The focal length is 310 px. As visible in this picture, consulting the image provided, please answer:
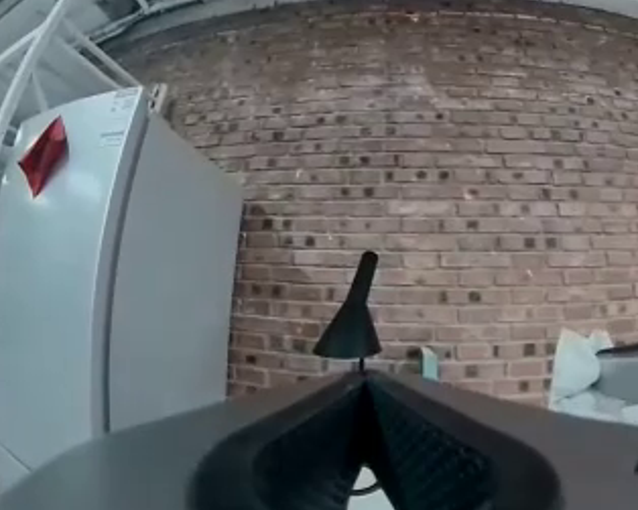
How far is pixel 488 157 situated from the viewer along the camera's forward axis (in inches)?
37.04

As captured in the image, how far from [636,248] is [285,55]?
1.628 m

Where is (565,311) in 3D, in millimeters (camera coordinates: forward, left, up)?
(814, -799, -205)

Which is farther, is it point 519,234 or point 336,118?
point 336,118

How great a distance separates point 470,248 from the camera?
920mm

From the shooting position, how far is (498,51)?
0.978m

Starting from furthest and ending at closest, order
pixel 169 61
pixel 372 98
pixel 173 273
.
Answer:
1. pixel 169 61
2. pixel 372 98
3. pixel 173 273

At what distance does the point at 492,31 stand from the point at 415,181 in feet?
2.717

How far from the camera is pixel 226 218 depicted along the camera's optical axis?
956 mm

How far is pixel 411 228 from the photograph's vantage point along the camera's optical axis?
3.199 ft

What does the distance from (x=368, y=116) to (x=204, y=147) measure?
0.689 metres

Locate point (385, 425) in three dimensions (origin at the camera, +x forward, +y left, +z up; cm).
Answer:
(9.8, -2.1, -5.9)

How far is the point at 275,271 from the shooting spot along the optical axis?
1.065m

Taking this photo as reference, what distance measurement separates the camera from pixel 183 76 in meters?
1.320

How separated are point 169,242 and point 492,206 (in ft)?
3.184

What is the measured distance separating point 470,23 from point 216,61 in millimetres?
1194

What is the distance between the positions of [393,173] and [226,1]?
4.460ft

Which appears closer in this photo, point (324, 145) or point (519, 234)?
point (519, 234)

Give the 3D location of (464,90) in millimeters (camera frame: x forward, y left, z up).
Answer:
(992, -549, 633)

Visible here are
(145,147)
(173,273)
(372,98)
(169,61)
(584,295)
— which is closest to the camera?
(145,147)

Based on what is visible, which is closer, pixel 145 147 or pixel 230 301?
pixel 145 147

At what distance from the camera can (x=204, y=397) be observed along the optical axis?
2.788 ft

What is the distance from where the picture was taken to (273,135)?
45.08 inches
